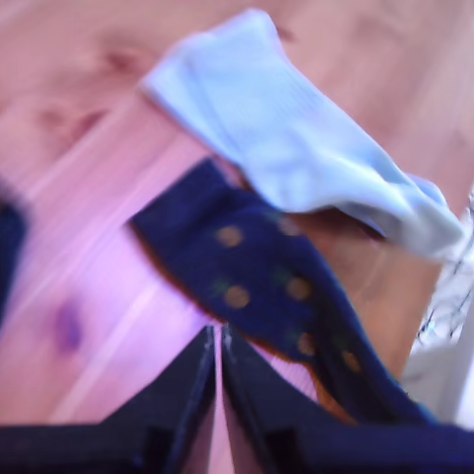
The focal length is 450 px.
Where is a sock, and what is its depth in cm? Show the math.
Position in the image: (228, 83)
Edge pixels: (190, 37), (394, 241)
Span in the image = √((394 - 190)² + (241 - 37)²) = 288 px
Real span ≈ 21.0 cm
Depth = focal length × real span / span in the image = 450 × 21.0 / 288 = 32.8 cm
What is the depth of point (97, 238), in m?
0.276
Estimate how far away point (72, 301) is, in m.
0.260
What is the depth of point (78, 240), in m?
0.272
